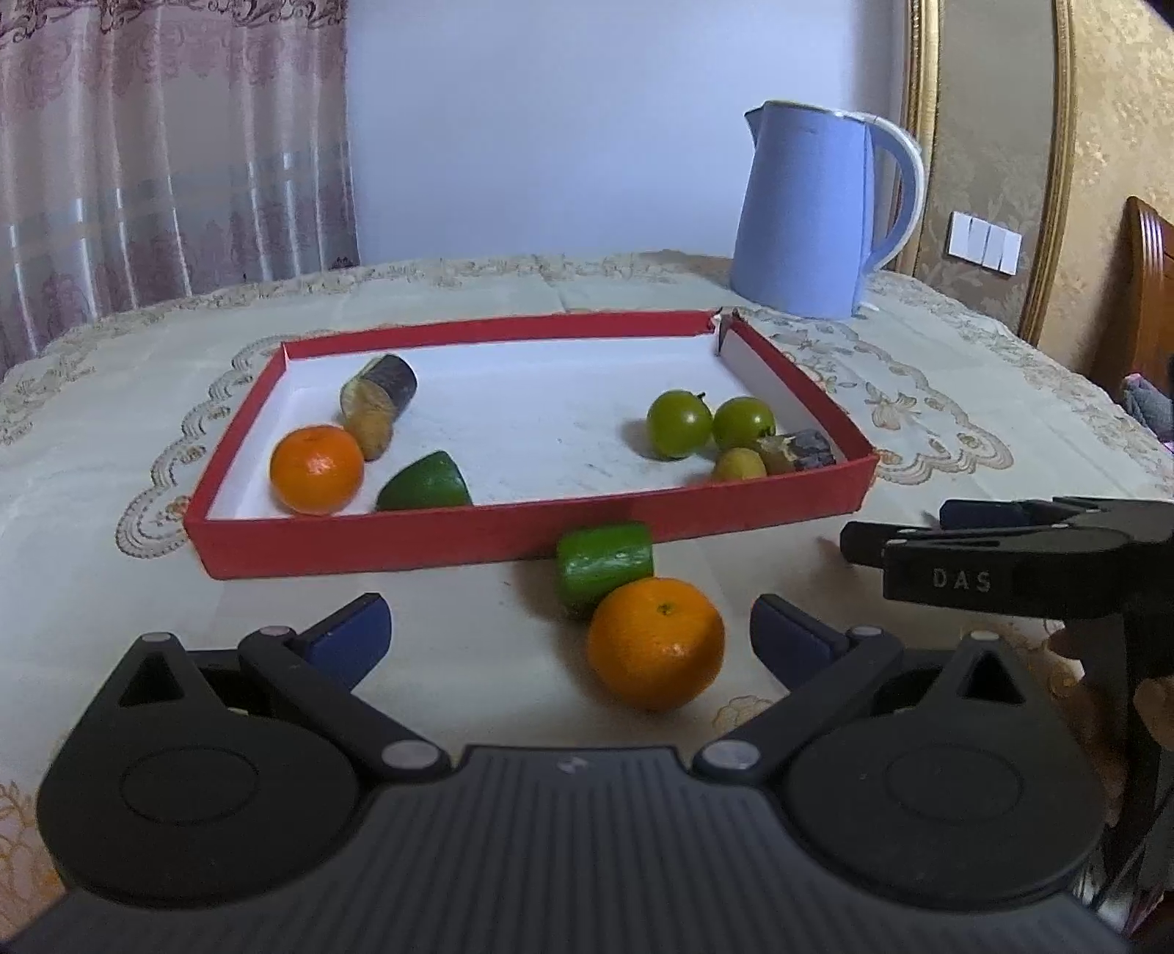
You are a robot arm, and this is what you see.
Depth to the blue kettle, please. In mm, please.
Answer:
490 millimeters from the camera.
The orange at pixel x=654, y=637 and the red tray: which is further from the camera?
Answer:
The red tray is further.
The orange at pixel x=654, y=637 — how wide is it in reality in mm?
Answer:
My estimate is 40 millimeters.
